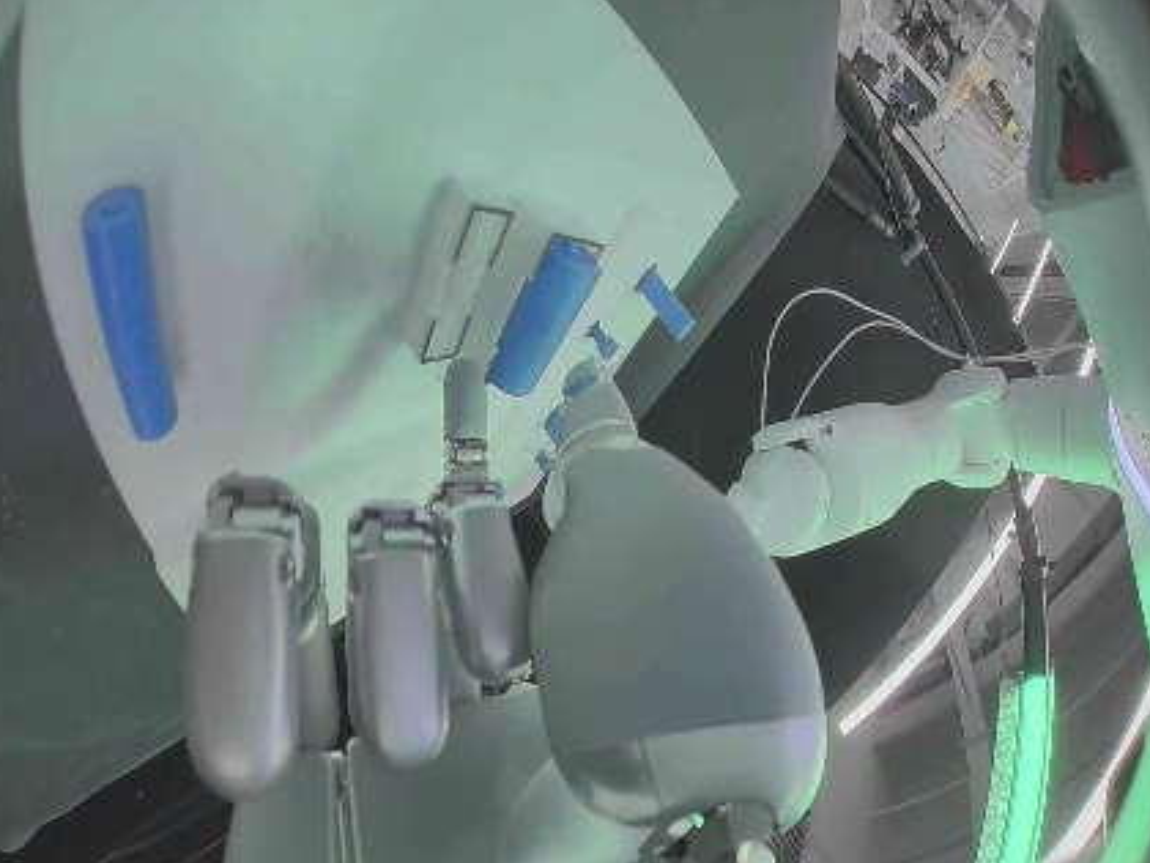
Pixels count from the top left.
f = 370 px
How wide does the blue bar at [546, 313] measure? Use a full sentence.
Answer:
The breadth of the blue bar at [546, 313] is about 2.1 cm.
